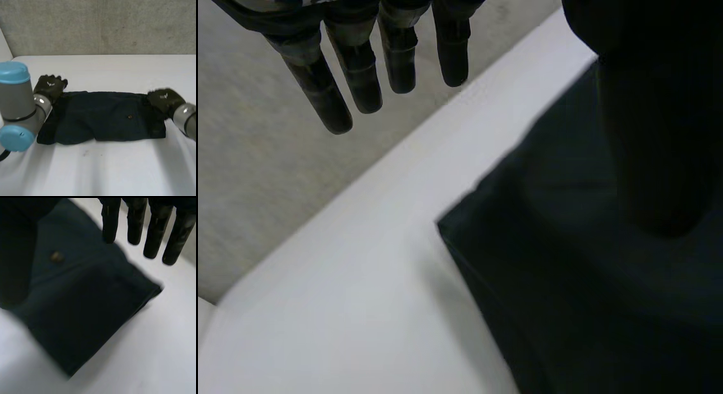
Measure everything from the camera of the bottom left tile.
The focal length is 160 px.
From the camera's point of view, is the spot at pixel x=21, y=338 more than 10 centimeters away? Yes or no?
Yes

What is the distance between the spot at pixel x=91, y=385 and the spot at pixel x=121, y=325, measured point to point (centimetres)?
9.2 centimeters

From this vantage point, how far off is the spot at pixel x=174, y=330 (centimetres)?
28.4 centimeters

Out of the spot at pixel x=91, y=385 and the spot at pixel x=121, y=340, which one is the farther away?
The spot at pixel x=121, y=340

